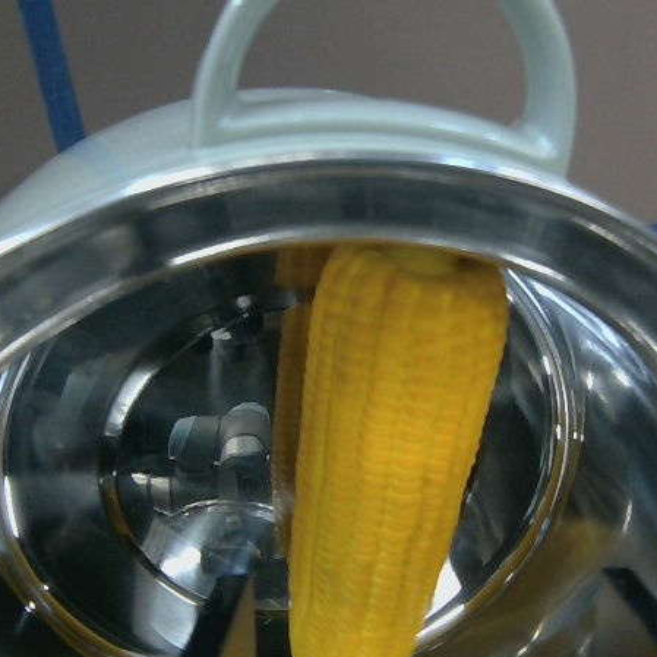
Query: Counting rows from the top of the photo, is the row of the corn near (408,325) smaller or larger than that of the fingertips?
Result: The row number is smaller for the corn near (408,325).
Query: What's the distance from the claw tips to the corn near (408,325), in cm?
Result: It measures 6.5 cm.
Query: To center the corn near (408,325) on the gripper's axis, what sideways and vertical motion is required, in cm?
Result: You'd move 0.3 cm left and 6.4 cm up.
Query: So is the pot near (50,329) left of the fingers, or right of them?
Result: left
